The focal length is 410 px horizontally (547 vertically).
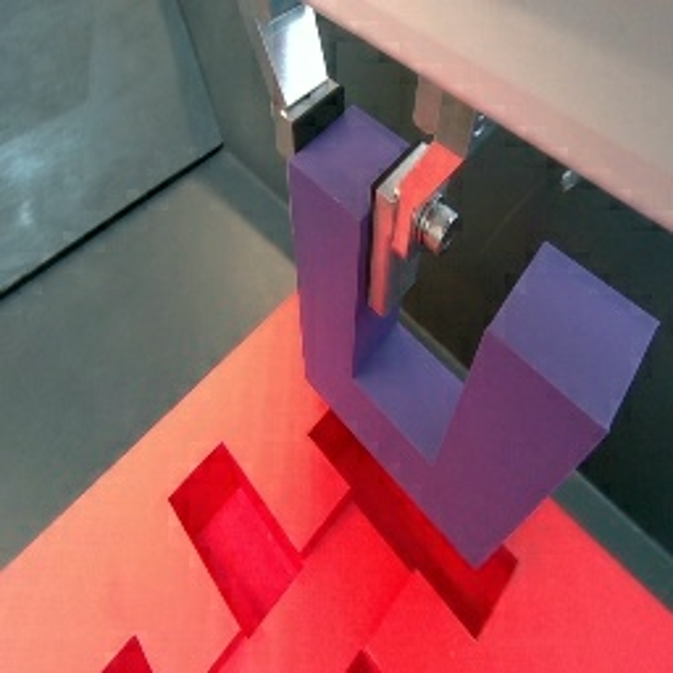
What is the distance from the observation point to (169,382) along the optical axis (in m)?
0.30

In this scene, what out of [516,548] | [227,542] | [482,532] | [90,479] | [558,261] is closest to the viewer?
[558,261]

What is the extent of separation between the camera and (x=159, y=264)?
0.36m

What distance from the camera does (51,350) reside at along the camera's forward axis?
0.32 meters

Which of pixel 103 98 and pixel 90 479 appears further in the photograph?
pixel 103 98

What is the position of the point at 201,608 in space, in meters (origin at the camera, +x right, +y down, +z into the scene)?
(-0.056, 0.090, 0.178)

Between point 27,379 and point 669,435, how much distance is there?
1.362 ft

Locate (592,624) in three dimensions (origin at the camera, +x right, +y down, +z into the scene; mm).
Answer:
(109, 90, 169)

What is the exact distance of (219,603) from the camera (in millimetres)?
179

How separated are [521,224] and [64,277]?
36.3cm

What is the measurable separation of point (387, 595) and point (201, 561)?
0.09 metres

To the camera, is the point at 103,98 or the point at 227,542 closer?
the point at 227,542

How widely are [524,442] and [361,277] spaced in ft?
0.20

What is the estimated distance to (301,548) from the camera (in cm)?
18.9

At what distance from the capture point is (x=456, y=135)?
0.10 m

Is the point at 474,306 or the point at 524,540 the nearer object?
the point at 524,540

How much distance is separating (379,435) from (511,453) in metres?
0.07

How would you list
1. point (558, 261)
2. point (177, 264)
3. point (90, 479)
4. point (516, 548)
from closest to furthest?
point (558, 261) → point (516, 548) → point (90, 479) → point (177, 264)

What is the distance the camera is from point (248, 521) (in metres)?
0.24

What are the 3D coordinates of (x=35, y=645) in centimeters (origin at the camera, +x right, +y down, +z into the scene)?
(-12.5, 9.9, 17.4)

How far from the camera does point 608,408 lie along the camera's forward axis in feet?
0.30

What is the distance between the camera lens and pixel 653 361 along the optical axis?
21.0 centimetres

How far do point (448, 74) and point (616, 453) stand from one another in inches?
9.13
